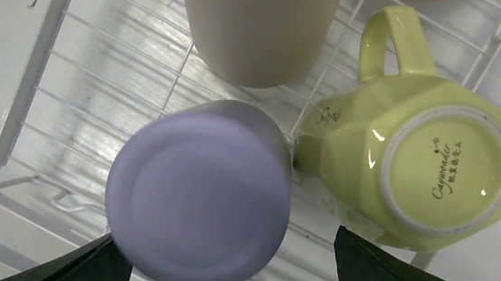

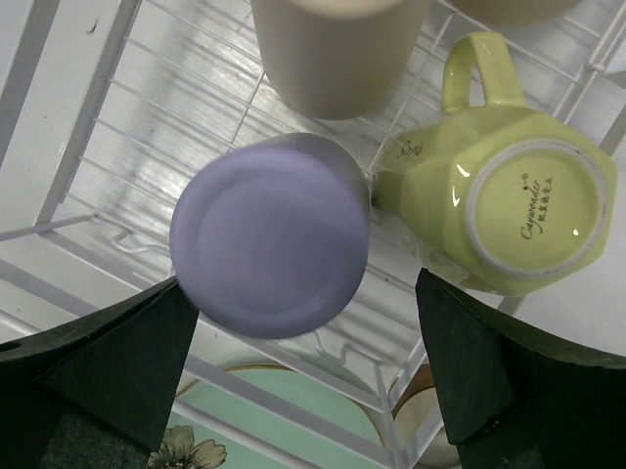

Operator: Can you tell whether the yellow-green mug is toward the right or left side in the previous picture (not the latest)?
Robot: right
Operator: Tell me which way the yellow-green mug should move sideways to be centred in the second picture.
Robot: left
